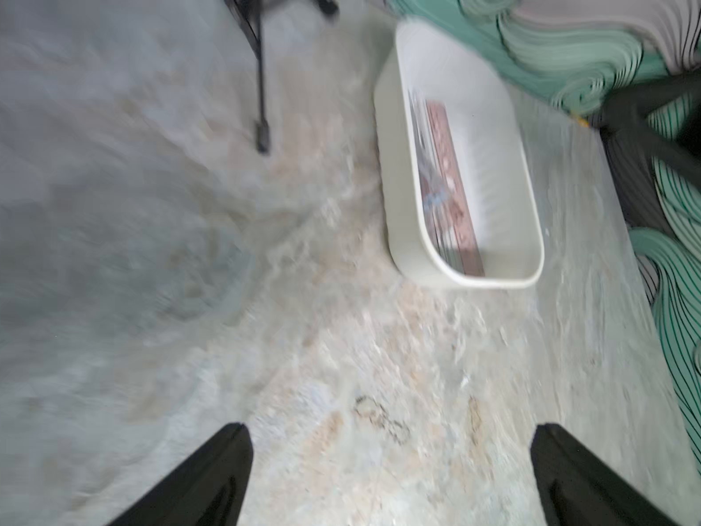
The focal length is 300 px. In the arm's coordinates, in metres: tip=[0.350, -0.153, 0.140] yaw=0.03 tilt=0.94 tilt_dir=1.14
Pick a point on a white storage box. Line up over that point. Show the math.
White storage box: pixel (430, 67)
Where the gripper would land: (288, 408)
Gap right in the picture ≈ 0.106 m
Gap up in the picture ≈ 0.324 m
Picture right, in the arm's axes = (cos(yaw), sin(yaw)) = (cos(0.03), sin(0.03)) = (1.000, 0.030)
Picture up, in the arm's axes = (-sin(yaw), cos(yaw)) = (-0.030, 1.000)
Move = gap right · picture right + gap up · picture up = 0.106 · (1.000, 0.030) + 0.324 · (-0.030, 1.000) = (0.096, 0.327) m
New position = tip + move = (0.350, -0.153) + (0.096, 0.327) = (0.446, 0.174) m
Length of the move = √(0.096² + 0.327²) = 0.341 m
Already lined up (within 0.02 m)? 0.341 ≥ 0.02, so no
